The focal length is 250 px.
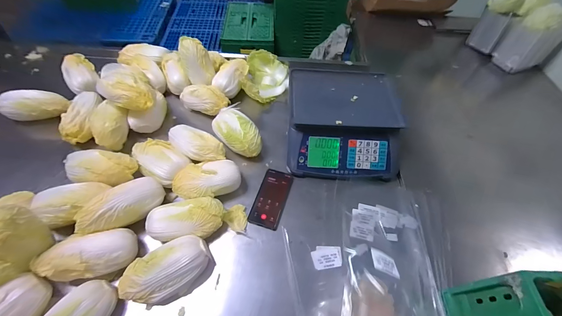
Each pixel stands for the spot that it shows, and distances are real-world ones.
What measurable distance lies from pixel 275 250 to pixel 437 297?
37.6 cm

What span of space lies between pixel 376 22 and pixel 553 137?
3.094ft

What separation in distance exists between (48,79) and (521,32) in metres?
1.892

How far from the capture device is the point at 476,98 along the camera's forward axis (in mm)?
1248

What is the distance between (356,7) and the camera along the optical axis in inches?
57.22

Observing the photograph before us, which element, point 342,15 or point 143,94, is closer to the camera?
point 143,94

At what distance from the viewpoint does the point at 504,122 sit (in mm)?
1175

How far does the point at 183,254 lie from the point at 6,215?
317 mm

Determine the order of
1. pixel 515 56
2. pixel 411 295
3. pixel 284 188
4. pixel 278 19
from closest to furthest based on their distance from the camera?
pixel 411 295 < pixel 284 188 < pixel 515 56 < pixel 278 19

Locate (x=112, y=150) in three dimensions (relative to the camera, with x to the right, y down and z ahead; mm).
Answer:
(-477, -21, 717)

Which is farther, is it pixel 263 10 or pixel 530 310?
pixel 263 10

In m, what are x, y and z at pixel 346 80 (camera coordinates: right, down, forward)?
(0.214, -0.256, 0.831)

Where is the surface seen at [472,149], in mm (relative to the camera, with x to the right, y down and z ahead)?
(936, -42, 1238)

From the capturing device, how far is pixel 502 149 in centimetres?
113.4

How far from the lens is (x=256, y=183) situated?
73.0 cm

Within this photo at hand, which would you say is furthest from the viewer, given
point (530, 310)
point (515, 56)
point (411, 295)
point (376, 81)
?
point (515, 56)

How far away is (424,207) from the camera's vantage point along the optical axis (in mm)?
701

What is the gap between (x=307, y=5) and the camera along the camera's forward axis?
75.69 inches

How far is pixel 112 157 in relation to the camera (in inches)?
25.33

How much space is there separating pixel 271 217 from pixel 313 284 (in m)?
0.186

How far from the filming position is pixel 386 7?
4.244 feet

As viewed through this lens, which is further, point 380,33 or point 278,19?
point 278,19

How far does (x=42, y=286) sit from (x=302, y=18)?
211.4 centimetres
